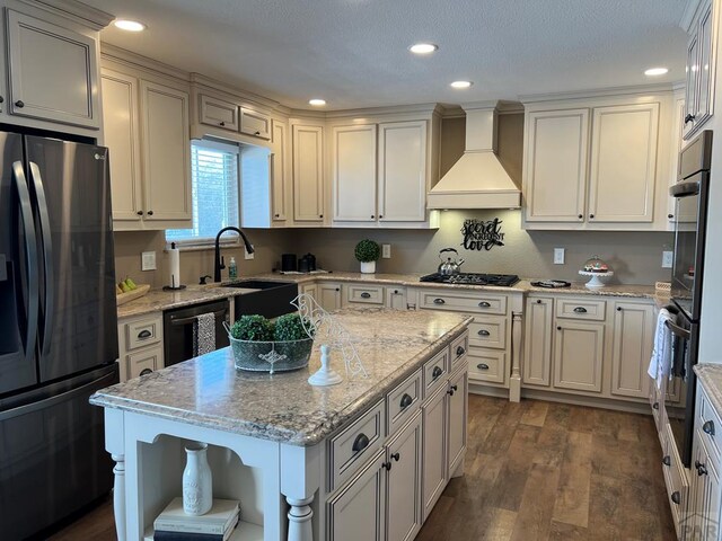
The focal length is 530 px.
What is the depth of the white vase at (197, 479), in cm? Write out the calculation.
Endpoints: (196, 442), (197, 515)
Physical size: about 20.8 cm
Size in the image = sqrt((197 - 196)^2 + (515 - 442)^2) = 73 px
Distance = focal length * physical size / size in the image = 530 * 20.8 / 73 = 151.0 cm
